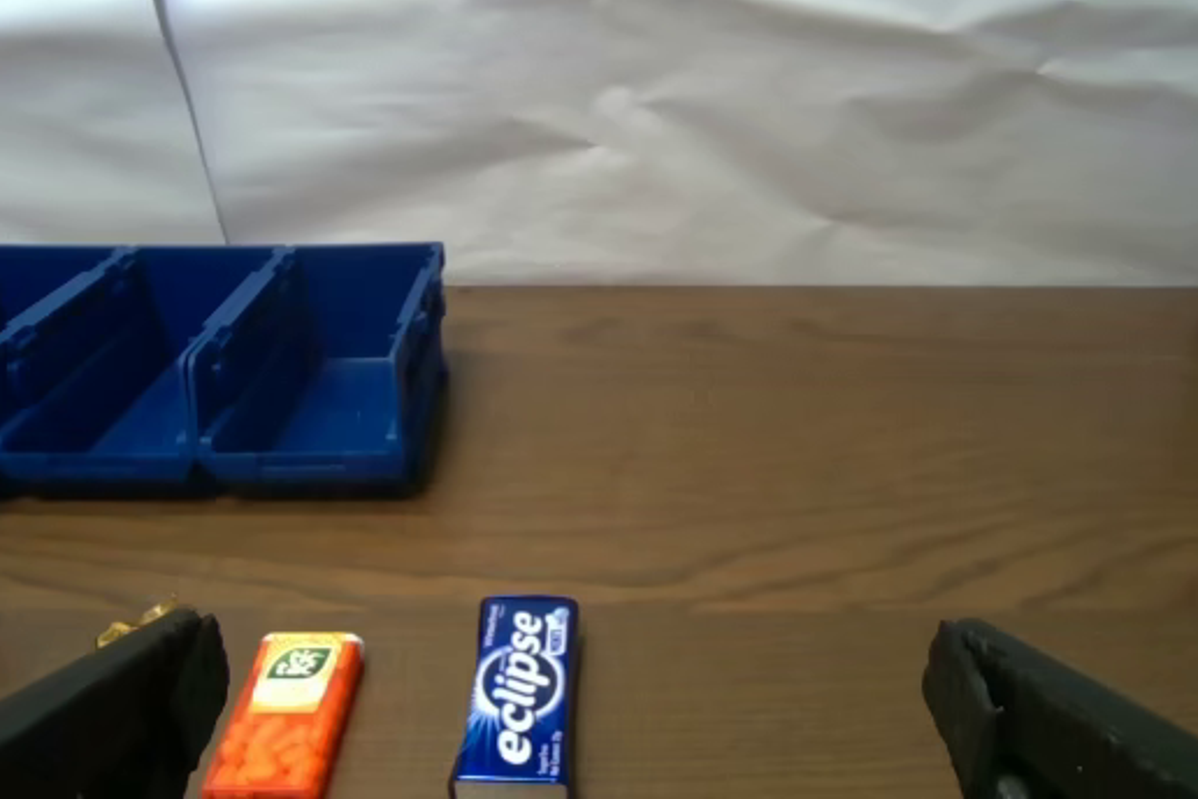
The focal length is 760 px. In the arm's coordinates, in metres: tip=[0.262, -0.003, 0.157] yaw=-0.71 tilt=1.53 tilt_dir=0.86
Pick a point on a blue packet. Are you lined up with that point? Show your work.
Blue packet: at (511, 765)
Going straight down, the gripper lands: below the picture
Gap right in the picture ≈ -0.026 m
Gap up in the picture ≈ 0.074 m
Picture right, in the arm's axes = (cos(yaw), sin(yaw)) = (cos(-0.71), sin(-0.71)) = (0.758, -0.652)
Picture up, in the arm's axes = (-sin(yaw), cos(yaw)) = (0.652, 0.758)
Move = gap right × picture right + gap up × picture up = -0.026 × (0.758, -0.652) + 0.074 × (0.652, 0.758) = (0.029, 0.073) m
Goal = tip + move = (0.262, -0.003) + (0.029, 0.073) = (0.291, 0.070) m
Distance to move = √(0.029² + 0.073²) = 0.079 m
Lined up (within 0.02 m)? 0.079 ≥ 0.02, so no
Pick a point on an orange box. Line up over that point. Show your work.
Orange box: at (279, 739)
Going straight down, the gripper lands: below the picture
Gap right in the picture ≈ -0.106 m
Gap up in the picture ≈ 0.086 m
Picture right, in the arm's axes = (cos(yaw), sin(yaw)) = (cos(-0.71), sin(-0.71)) = (0.758, -0.652)
Picture up, in the arm's axes = (-sin(yaw), cos(yaw)) = (0.652, 0.758)
Move = gap right × picture right + gap up × picture up = -0.106 × (0.758, -0.652) + 0.086 × (0.652, 0.758) = (-0.024, 0.134) m
Goal = tip + move = (0.262, -0.003) + (-0.024, 0.134) = (0.238, 0.131) m
Distance to move = √((-0.024)² + 0.134²) = 0.136 m
Lined up before moving (within 0.02 m)? 0.136 ≥ 0.02, so no
